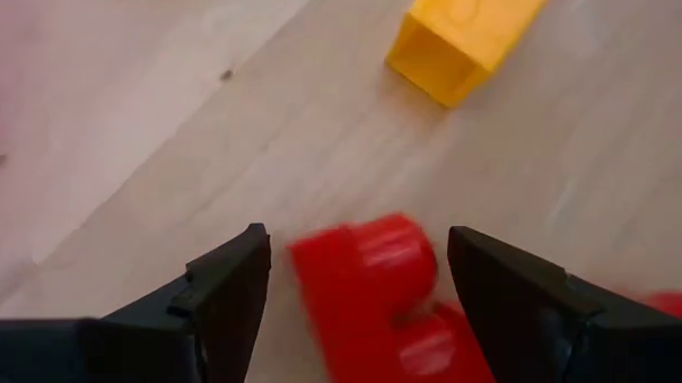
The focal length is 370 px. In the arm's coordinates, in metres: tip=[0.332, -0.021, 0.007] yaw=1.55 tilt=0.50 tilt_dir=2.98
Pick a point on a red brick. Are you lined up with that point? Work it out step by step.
Red brick: at (375, 287)
Going straight down, the gripper lands at: (356, 246)
Gap right in the picture ≈ 0.005 m
Gap up in the picture ≈ -0.012 m
Picture right, in the arm's axes = (cos(yaw), sin(yaw)) = (cos(1.55), sin(1.55)) = (0.021, 1.000)
Picture up, in the arm's axes = (-sin(yaw), cos(yaw)) = (-1.000, 0.021)
Move = gap right · picture right + gap up · picture up = 0.005 · (0.021, 1.000) + (-0.012) · (-1.000, 0.021) = (0.012, 0.005) m
Goal = tip + move = (0.332, -0.021) + (0.012, 0.005) = (0.344, -0.016) m
Length of the move = √(0.012² + 0.005²) = 0.013 m
Lined up (within 0.02 m)? 0.013 < 0.02, so yes
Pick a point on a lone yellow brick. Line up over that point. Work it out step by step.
Lone yellow brick: at (470, 31)
Going straight down, the gripper lands at: (356, 246)
Gap right in the picture ≈ 0.031 m
Gap up in the picture ≈ 0.062 m
Picture right, in the arm's axes = (cos(yaw), sin(yaw)) = (cos(1.55), sin(1.55)) = (0.021, 1.000)
Picture up, in the arm's axes = (-sin(yaw), cos(yaw)) = (-1.000, 0.021)
Move = gap right · picture right + gap up · picture up = 0.031 · (0.021, 1.000) + 0.062 · (-1.000, 0.021) = (-0.061, 0.032) m
Goal = tip + move = (0.332, -0.021) + (-0.061, 0.032) = (0.271, 0.011) m
Length of the move = √((-0.061)² + 0.032²) = 0.069 m
Lined up to begin with (within 0.02 m)? 0.069 ≥ 0.02, so no
